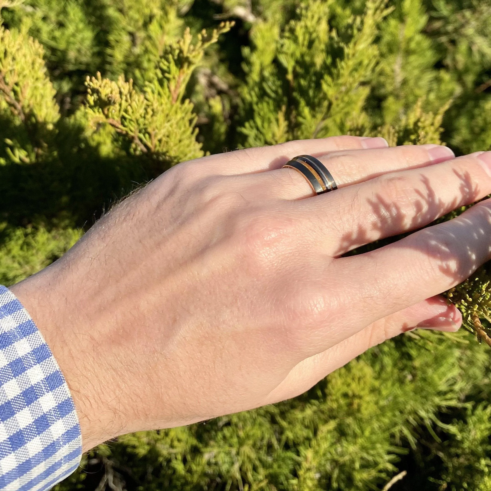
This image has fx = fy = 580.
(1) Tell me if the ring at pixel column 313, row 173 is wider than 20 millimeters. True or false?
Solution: false
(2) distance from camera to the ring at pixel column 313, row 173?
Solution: That's 21 centimeters.
